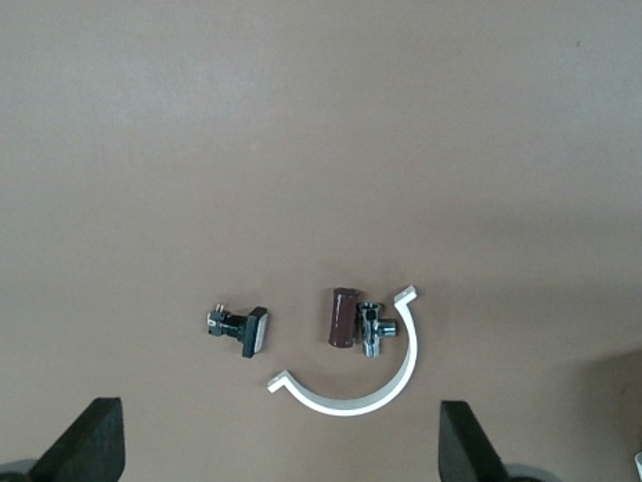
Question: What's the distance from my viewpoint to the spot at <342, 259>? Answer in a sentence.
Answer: The spot at <342, 259> appears at a camera distance of 59.9 cm.

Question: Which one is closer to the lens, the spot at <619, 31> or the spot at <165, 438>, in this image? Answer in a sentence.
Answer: In the comparison between the spot at <619, 31> and the spot at <165, 438>, the closer to the camera is the spot at <619, 31>.

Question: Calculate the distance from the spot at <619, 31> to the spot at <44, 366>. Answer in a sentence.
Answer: The real-world distance between the spot at <619, 31> and the spot at <44, 366> is approximately 73.9 cm.

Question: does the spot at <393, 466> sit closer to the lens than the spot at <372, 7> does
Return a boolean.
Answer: false

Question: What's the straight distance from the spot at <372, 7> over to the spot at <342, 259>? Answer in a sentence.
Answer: In the real scene, the spot at <372, 7> and the spot at <342, 259> are separated by 26.8 cm, point to point.

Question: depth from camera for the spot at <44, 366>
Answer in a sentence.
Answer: The z-distance from the camera to the spot at <44, 366> is 63.8 cm.

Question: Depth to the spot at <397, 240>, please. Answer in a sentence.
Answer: The spot at <397, 240> appears at a camera distance of 59.2 cm.

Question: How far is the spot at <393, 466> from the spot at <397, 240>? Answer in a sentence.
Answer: The distance from the spot at <393, 466> to the spot at <397, 240> is 27.3 cm.

